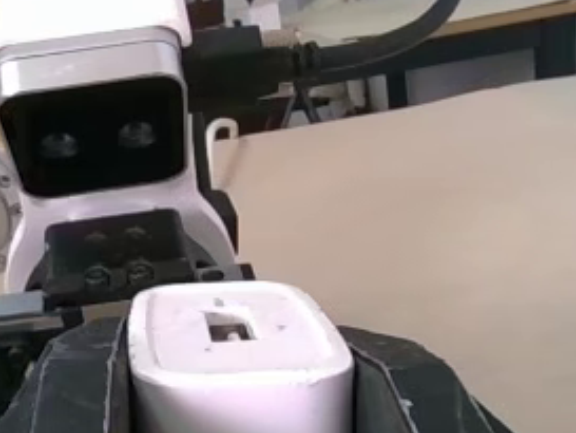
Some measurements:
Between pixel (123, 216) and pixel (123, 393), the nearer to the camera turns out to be pixel (123, 393).
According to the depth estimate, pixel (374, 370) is 7.9 centimeters from the camera.
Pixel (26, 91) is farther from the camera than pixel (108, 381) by 10.2 centimeters.
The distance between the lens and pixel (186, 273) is 19.2 centimeters.
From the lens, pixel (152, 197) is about 21.5 centimeters away.
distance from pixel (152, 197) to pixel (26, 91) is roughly 5.1 centimeters
